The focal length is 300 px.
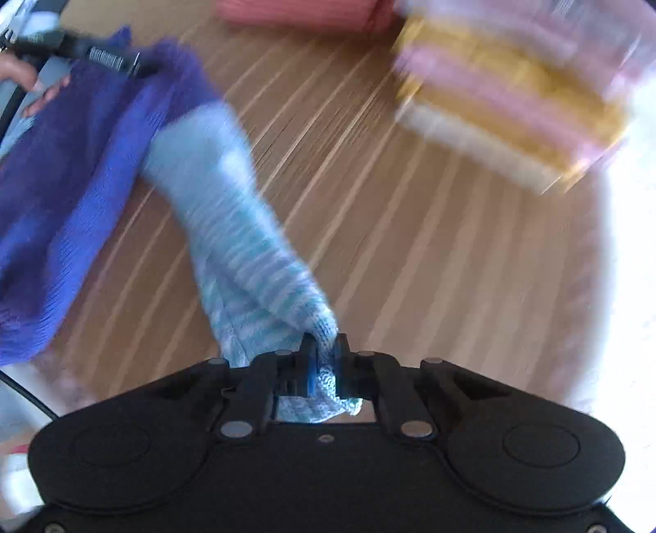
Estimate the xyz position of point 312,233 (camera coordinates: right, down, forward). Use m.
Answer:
(-0.008, -0.027, 0.215)

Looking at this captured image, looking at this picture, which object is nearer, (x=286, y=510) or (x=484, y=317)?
(x=286, y=510)

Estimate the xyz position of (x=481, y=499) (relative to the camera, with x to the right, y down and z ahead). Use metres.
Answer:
(0.026, 0.038, 0.035)

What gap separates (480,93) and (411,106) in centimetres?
6.3

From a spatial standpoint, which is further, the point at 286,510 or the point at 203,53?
the point at 203,53

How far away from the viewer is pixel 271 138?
0.234 metres

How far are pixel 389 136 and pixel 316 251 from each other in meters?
0.121

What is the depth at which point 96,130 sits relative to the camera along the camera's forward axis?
0.691 ft

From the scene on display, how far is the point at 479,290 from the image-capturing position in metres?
0.207

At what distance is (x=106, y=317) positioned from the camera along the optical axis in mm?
200

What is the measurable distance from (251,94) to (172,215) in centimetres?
13.6

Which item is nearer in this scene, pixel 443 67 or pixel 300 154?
pixel 443 67

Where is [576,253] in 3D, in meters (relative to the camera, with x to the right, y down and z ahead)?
(0.237, -0.016, 0.213)

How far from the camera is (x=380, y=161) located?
232 mm

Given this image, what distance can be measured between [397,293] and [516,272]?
0.346 feet

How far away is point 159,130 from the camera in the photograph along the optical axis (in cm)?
20.9

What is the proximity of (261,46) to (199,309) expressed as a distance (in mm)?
286

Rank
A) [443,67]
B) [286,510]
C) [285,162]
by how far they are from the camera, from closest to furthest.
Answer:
[286,510] < [443,67] < [285,162]

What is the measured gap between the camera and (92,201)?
0.189m

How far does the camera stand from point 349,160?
0.758ft

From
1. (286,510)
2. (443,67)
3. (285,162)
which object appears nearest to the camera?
(286,510)

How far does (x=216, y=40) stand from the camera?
27.2cm

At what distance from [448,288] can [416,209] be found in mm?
65
